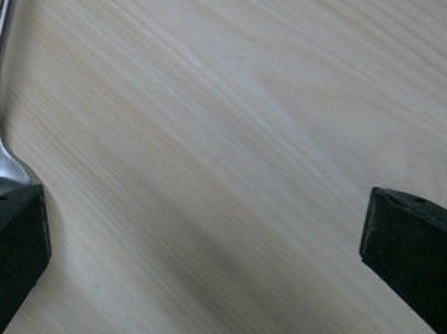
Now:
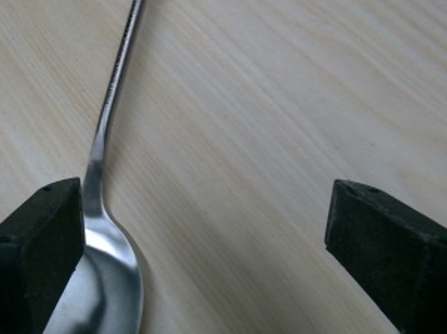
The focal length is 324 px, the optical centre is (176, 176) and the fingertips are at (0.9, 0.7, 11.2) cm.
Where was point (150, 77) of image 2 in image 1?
[41, 27]
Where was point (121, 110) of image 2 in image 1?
[12, 56]
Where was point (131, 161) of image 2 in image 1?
[27, 102]
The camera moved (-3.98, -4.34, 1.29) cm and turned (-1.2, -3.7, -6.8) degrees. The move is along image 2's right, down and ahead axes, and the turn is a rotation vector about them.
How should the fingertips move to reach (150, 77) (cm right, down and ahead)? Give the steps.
Same point in image 1: (41, 27)
Lens distortion: small
With the camera's turn undone = (41, 27) rotated by (1.2, 3.7, 6.8) degrees = (82, 9)
Shift in x = 82 - 150 = -68 px
Pixels from centre = 82 - 176 = -94 px
Depth = (focal length * move right - pixels from centre * move ahead) / shift = (324 * (-3.98) - (-94) * 1.29) / (-68) = (-1289.52 - (-121.26)) / (-68) = -1168.26 / (-68) = 17.2 cm
Right of the camera = (x - centre x) * depth / focal length = (150 - 176) * 17.2 / 324 = -1.4 cm
Down from the camera = (y - centre y) * depth / focal length = (77 - 176) * 17.2 / 324 = -5.3 cm
Offset = (right, down, depth) - fingertips = (-1.4, -5.3, 17.2) - (0.9, 0.7, 11.2) = (-2.3, -6.0, 6.0) cm
Would closing now pinch that exact spot? no
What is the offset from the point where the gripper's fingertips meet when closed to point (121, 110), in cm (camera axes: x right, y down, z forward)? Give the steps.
Same point in image 1: (12, 56)
Lens distortion: small
With the camera's turn undone = (12, 56) rotated by (1.2, 3.7, 6.8) degrees = (51, 35)
Shift in y = 35 - 110 = -75 px
Pixels from centre = 35 - 176 = -141 px
Depth = (focal length * move down - pixels from centre * move ahead) / shift = (324 * (-4.34) - (-141) * 1.29) / (-75) = (-1406.16 - (-181.89)) / (-75) = -1224.27 / (-75) = 16.3 cm
Right of the camera = (x - centre x) * depth / focal length = (121 - 176) * 16.3 / 324 = -2.8 cm
Down from the camera = (y - centre y) * depth / focal length = (110 - 176) * 16.3 / 324 = -3.3 cm
Offset = (right, down, depth) - fingertips = (-2.8, -3.3, 16.3) - (0.9, 0.7, 11.2) = (-3.7, -4.0, 5.1) cm
Would closing now pinch that exact spot? no
